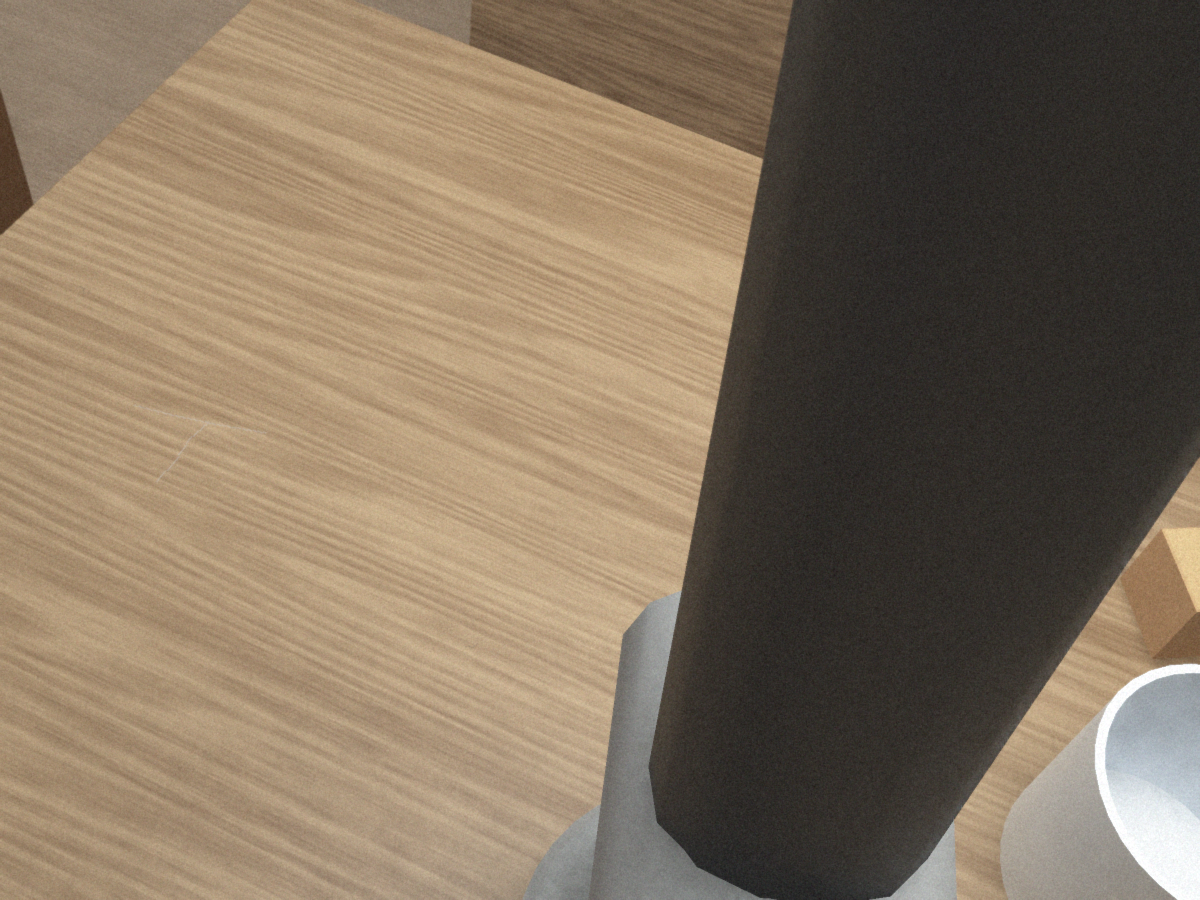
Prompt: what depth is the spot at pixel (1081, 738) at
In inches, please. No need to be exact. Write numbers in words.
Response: Seventeen inches

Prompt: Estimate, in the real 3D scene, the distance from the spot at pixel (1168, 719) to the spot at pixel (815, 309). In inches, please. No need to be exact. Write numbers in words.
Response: Fourteen inches

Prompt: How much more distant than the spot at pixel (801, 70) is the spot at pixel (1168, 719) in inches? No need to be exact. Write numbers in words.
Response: Thirteen inches

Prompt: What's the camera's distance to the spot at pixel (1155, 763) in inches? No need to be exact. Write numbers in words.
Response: Nineteen inches

